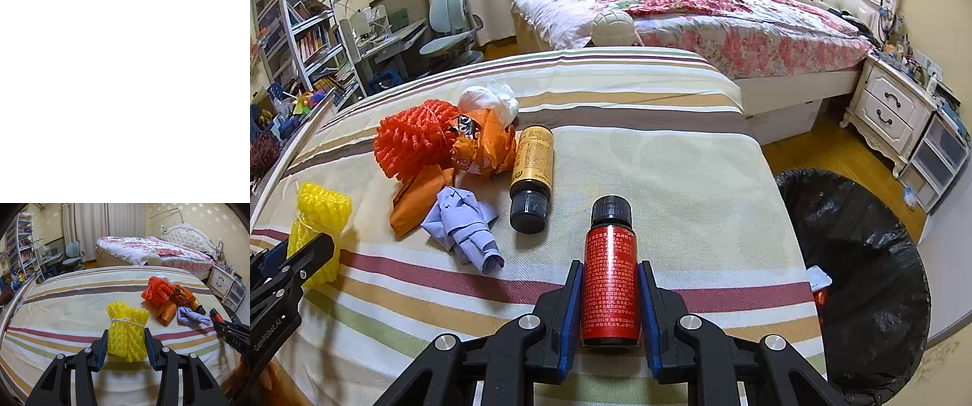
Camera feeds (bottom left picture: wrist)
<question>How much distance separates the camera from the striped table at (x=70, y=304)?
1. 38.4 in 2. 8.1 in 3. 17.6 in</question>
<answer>2. 8.1 in</answer>
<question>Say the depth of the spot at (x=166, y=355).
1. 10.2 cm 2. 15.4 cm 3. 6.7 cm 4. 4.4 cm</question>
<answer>3. 6.7 cm</answer>
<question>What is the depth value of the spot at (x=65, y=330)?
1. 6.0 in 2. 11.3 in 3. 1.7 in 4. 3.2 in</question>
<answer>1. 6.0 in</answer>
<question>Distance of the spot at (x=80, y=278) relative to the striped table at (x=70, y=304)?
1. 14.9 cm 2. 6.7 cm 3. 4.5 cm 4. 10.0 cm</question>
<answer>1. 14.9 cm</answer>
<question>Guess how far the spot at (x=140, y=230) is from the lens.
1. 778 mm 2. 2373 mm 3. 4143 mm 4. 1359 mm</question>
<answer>2. 2373 mm</answer>
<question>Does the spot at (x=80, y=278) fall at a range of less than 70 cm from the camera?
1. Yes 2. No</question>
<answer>1. Yes</answer>
